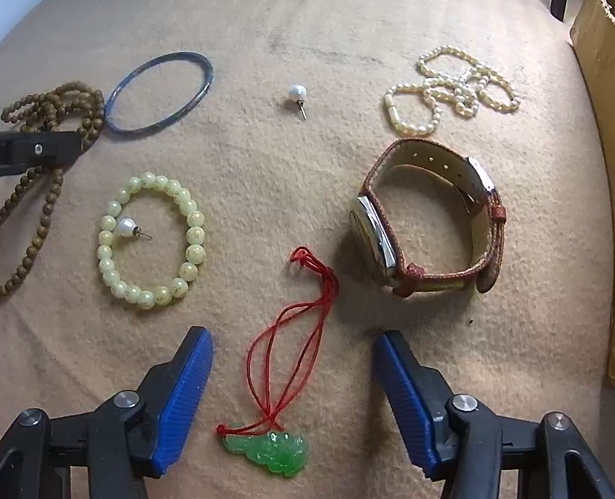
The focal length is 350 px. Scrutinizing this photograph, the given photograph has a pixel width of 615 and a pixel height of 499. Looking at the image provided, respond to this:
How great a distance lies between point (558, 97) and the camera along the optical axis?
0.15 meters

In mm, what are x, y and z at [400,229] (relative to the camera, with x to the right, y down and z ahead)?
(37, -8, 133)

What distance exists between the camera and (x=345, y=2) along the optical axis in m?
0.19

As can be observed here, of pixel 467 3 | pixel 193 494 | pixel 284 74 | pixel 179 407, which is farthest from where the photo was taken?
pixel 467 3

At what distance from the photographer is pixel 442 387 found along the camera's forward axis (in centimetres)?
8.3

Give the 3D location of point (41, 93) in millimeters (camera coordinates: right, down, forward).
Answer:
(-216, -128, 197)

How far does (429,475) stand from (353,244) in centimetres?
8.8

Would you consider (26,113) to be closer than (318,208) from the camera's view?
No

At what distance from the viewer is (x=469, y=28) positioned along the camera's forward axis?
0.18 metres

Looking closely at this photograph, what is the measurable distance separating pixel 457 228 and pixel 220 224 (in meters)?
0.10

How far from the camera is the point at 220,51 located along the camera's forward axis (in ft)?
0.60

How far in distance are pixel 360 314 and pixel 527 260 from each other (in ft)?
0.25

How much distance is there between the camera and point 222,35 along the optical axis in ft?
0.62

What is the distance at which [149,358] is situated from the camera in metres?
0.12

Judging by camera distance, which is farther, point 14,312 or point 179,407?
point 14,312

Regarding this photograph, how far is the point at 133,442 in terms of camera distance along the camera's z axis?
61 mm

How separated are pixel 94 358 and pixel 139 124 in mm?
125

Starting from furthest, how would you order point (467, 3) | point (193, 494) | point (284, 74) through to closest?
point (467, 3) > point (284, 74) > point (193, 494)

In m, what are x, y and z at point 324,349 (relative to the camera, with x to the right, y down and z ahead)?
(0.006, 0.036, 0.120)

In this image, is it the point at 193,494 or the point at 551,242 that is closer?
the point at 193,494

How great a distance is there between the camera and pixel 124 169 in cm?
15.6

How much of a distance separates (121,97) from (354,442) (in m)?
0.22

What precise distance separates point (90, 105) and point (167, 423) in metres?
0.20
